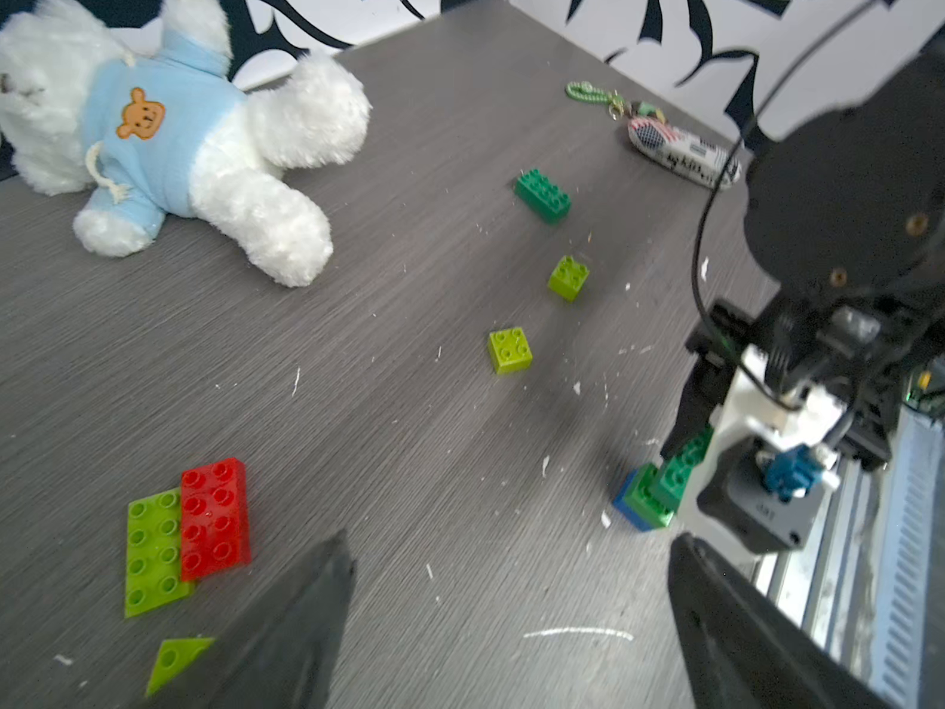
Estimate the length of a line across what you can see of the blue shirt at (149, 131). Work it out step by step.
Actual size ~ 15.0 cm
Edges: (113, 212), (191, 40)
Size in pixels = sqrt((191 - 113)**2 + (212 - 40)**2) = 189 px
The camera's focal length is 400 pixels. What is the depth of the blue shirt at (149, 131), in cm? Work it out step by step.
Depth = focal length * actual size / size in pixels = 400 * 15.0 / 189 = 31.7 cm
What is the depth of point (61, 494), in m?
0.262
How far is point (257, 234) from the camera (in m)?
0.316
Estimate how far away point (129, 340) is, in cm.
31.8
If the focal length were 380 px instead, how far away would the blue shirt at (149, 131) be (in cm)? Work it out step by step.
Depth = focal length * actual size / size in pixels = 380 * 15.0 / 189 = 30.2 cm
